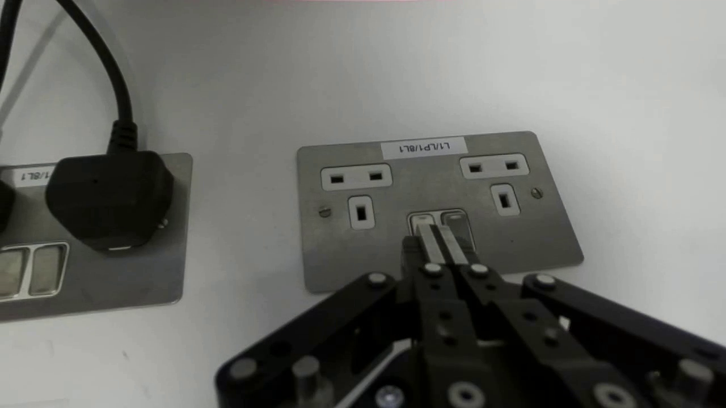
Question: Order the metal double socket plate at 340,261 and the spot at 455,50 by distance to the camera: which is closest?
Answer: the metal double socket plate at 340,261

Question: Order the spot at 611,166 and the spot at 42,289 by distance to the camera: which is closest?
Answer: the spot at 42,289

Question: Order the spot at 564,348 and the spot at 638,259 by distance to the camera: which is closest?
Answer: the spot at 564,348

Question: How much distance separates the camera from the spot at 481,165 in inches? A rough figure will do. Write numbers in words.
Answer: nine inches

